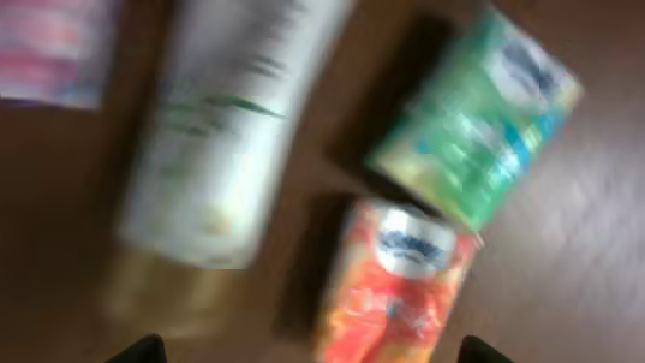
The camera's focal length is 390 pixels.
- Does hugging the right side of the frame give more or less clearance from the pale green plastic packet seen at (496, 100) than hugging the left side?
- less
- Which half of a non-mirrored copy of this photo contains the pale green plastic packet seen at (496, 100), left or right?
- right
